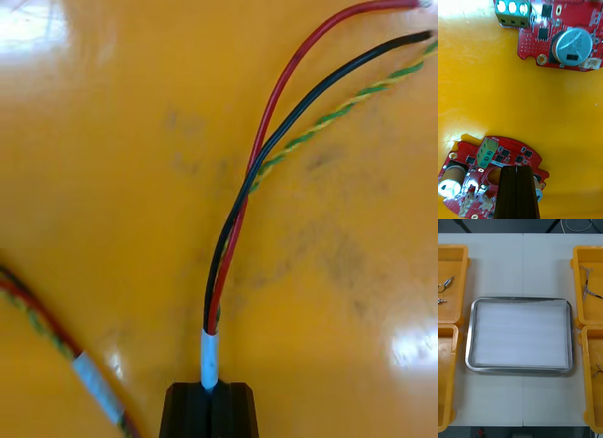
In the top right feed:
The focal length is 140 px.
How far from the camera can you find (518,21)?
66mm

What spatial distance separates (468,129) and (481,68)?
0.049 m

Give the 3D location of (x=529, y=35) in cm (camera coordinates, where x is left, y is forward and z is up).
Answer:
(-0.7, 7.5, 4.0)

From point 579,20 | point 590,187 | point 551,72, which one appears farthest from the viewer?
point 590,187

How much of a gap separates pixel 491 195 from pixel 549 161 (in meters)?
0.061

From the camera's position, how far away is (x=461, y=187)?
96 millimetres

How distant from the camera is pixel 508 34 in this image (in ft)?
0.261

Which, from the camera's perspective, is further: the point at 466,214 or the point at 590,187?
the point at 590,187

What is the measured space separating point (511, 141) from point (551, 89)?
0.169 ft

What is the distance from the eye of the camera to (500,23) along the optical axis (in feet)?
0.236

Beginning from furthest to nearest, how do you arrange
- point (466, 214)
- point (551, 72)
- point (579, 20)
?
point (466, 214) > point (551, 72) > point (579, 20)

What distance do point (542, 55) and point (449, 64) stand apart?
0.058 meters

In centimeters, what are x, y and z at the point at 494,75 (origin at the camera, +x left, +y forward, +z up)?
(1.5, 8.9, 2.0)

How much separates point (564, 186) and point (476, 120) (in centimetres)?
11.4

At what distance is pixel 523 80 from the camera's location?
0.091 meters

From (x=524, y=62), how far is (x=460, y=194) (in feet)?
0.398

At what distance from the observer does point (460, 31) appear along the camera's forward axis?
3.05 inches

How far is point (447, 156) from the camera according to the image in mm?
106

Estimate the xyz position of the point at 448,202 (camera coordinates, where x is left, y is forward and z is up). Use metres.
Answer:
(0.060, 0.117, -0.085)

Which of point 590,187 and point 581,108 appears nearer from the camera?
point 581,108

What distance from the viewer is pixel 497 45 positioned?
8.2cm

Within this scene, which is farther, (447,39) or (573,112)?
(573,112)

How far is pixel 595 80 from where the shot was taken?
9.4 centimetres
